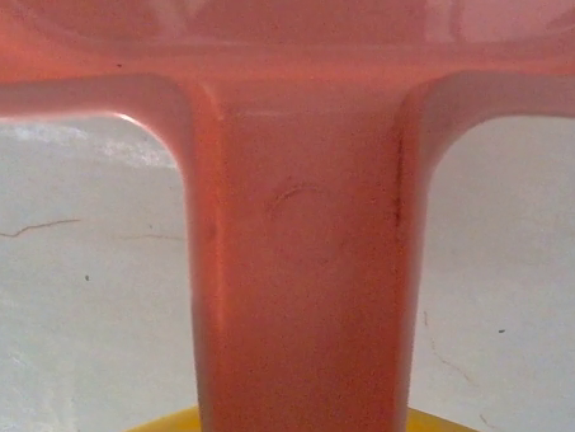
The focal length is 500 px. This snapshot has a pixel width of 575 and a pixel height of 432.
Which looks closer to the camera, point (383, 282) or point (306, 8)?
point (383, 282)

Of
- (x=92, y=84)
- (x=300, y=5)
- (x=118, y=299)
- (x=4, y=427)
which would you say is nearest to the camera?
(x=92, y=84)

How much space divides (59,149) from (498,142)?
0.303 feet

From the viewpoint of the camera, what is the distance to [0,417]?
0.15 m

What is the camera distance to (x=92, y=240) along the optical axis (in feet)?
0.39

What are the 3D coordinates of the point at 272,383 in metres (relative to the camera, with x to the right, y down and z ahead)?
(-0.002, 0.021, 0.062)

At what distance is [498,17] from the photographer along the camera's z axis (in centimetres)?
9.2

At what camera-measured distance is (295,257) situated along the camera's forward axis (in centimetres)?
6.0

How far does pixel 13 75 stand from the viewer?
0.244 ft

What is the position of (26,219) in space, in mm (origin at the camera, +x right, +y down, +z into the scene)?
(-60, 1, 116)

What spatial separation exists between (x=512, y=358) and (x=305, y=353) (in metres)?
0.09

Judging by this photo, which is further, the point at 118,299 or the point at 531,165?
the point at 118,299

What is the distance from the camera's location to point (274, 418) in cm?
6.3

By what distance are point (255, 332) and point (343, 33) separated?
0.198 ft

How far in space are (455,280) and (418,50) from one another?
2.16 inches

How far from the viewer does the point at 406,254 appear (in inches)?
2.36

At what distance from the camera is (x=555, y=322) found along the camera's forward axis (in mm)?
123

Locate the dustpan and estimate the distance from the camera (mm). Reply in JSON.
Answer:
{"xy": [305, 297], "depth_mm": 61}
